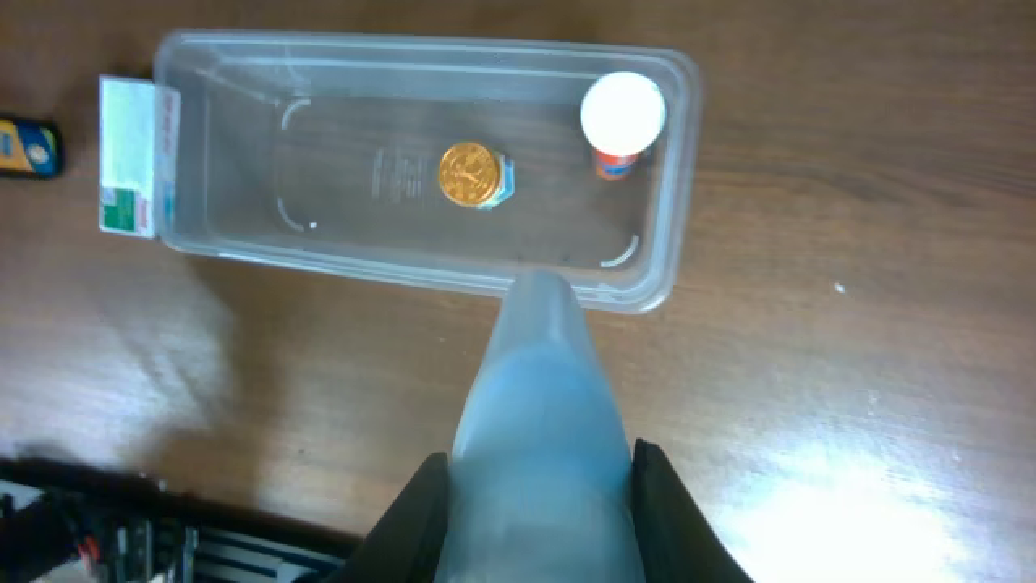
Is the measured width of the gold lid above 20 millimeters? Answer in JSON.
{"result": true}

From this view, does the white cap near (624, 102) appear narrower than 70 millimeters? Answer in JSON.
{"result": true}

